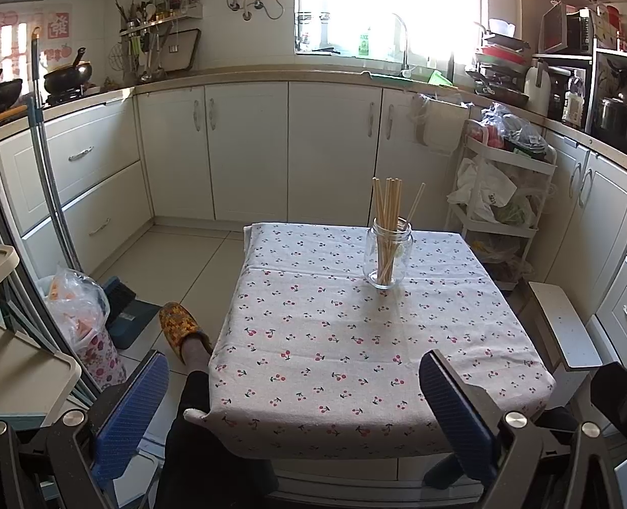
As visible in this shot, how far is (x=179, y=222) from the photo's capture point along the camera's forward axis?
60.78 inches

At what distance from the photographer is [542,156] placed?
0.895m

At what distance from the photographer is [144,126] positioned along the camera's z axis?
1.255m

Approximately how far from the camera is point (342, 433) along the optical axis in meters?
0.328

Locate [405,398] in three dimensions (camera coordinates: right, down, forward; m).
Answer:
(0.122, 0.185, 0.362)

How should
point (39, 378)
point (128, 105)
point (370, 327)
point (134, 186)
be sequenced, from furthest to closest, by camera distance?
point (134, 186) > point (128, 105) > point (370, 327) > point (39, 378)

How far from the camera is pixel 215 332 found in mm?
1002

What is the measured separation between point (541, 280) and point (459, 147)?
0.644 metres

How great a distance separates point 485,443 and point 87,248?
1385 mm

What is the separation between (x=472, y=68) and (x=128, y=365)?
2.153 m

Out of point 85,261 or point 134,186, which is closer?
point 85,261

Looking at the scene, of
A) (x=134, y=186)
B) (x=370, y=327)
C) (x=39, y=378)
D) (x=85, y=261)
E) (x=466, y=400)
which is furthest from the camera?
(x=134, y=186)

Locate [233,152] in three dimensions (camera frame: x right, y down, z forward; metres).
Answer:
(-0.351, -0.458, 1.302)

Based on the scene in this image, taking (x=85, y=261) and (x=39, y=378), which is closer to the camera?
(x=39, y=378)

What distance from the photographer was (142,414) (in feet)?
0.263

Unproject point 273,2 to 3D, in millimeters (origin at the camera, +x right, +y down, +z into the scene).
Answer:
(-195, -1413, 1312)

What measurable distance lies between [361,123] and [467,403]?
124.0cm

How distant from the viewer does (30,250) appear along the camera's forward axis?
0.734 m

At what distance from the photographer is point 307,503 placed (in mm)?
549

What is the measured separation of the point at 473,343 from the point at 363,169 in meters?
0.972

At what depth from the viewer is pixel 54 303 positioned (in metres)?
0.568

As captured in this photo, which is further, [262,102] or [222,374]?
[262,102]

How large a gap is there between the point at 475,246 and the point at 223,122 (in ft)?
3.869
